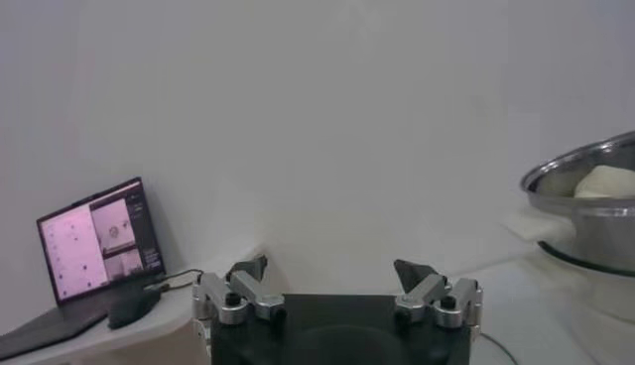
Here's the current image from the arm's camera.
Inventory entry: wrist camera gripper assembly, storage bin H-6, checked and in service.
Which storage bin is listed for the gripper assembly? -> The gripper assembly is listed in storage bin H-6.
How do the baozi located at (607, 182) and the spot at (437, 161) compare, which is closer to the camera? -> The baozi located at (607, 182).
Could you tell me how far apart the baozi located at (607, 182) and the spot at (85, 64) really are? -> 1094 mm.
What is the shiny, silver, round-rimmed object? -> It is a metal pot or pan.
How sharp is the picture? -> Slightly soft and hazy
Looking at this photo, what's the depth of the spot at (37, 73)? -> 863 mm.
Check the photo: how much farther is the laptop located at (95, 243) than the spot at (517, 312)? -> 323 mm.
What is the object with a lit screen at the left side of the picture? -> It is an open laptop.
